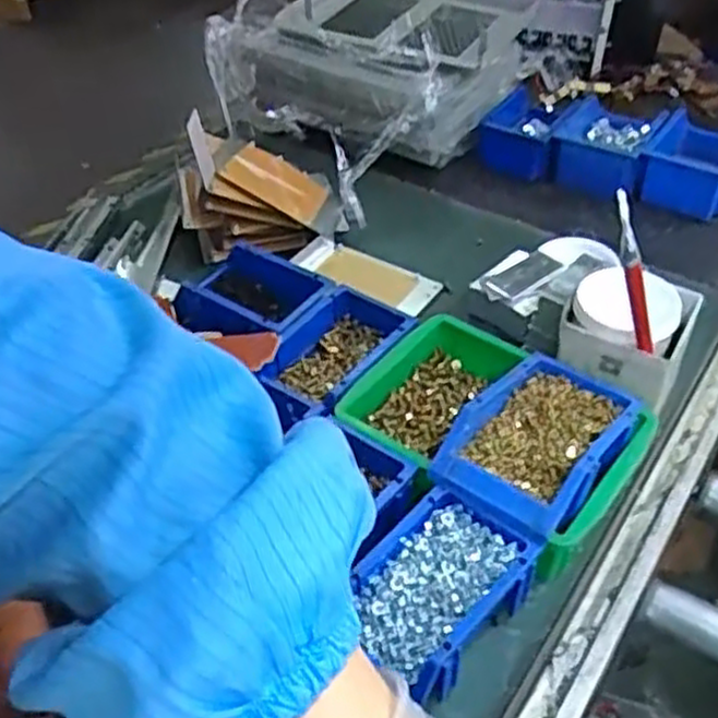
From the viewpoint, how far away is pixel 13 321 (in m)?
0.226

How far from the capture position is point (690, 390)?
850 millimetres

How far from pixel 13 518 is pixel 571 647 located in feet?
1.805

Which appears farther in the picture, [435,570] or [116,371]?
[435,570]

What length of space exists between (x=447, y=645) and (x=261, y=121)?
784mm

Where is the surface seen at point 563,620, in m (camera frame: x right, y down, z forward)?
(0.168, 0.215, 0.676)

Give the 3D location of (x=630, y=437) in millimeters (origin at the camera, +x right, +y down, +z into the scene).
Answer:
(230, 66, 706)

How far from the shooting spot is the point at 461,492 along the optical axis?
2.216 ft

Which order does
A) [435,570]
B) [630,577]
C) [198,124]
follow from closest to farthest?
[435,570] → [630,577] → [198,124]

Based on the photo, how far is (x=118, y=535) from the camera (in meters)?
0.214

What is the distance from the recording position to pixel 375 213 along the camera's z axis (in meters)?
1.069

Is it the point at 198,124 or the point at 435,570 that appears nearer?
the point at 435,570

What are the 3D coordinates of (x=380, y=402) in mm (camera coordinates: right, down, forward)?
(20, 41, 780)

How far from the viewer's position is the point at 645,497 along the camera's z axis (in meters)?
0.772

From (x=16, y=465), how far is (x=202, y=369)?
63mm

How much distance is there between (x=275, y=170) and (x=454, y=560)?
0.597 metres

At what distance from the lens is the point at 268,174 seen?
101.2 cm

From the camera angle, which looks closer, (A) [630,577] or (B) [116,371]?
(B) [116,371]

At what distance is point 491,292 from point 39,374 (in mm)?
703

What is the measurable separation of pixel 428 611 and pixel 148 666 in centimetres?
45.7

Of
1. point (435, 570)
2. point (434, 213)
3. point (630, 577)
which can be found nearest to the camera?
point (435, 570)

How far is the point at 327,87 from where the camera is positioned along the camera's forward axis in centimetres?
109.5

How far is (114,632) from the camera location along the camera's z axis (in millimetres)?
199
